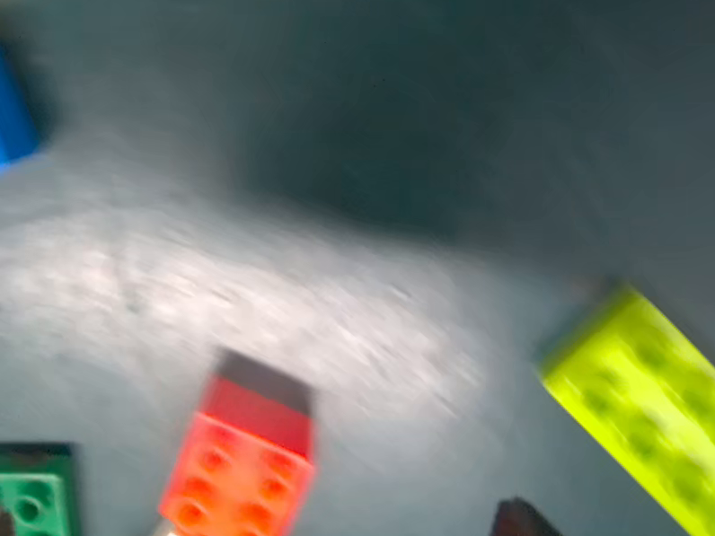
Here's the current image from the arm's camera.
**I'm wondering how far the lime brick at pixel (682, 427) is from the point at (126, 382).
1. 11.1in 2. 5.7in**
2

**I'm wondering how far the red brick at pixel (242, 477) is from the point at (180, 355).
1. 0.8in 2. 1.4in**
2

**I'm wondering how far the point at (260, 263) is from the point at (576, 74).
1. 3.5in 2. 2.2in 3. 8.6in 4. 5.5in**
1

**I'm wondering how far the point at (392, 61) is from the point at (449, 434).
1. 1.8in 2. 3.8in**
2

